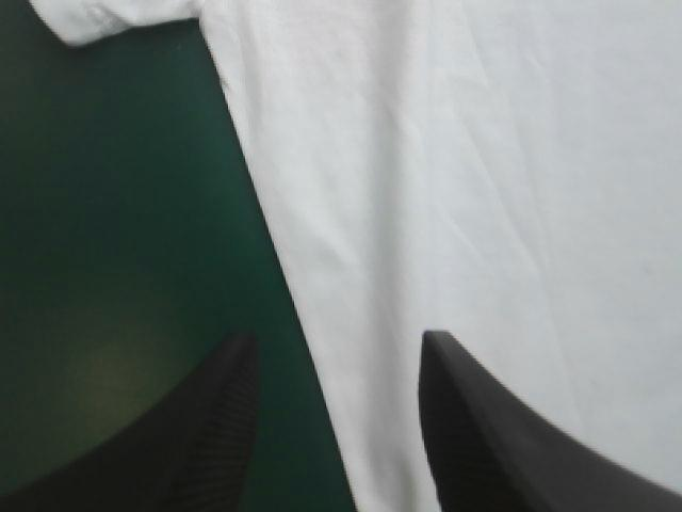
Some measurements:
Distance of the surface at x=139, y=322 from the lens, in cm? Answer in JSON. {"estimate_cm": 23.2}
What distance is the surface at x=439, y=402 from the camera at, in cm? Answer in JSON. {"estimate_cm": 10.1}
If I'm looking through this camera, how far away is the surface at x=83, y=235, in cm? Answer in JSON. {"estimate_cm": 23.2}
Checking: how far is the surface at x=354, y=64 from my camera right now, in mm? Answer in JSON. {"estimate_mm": 234}
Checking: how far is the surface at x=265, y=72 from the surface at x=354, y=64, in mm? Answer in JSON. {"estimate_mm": 39}
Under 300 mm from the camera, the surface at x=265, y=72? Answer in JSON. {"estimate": true}
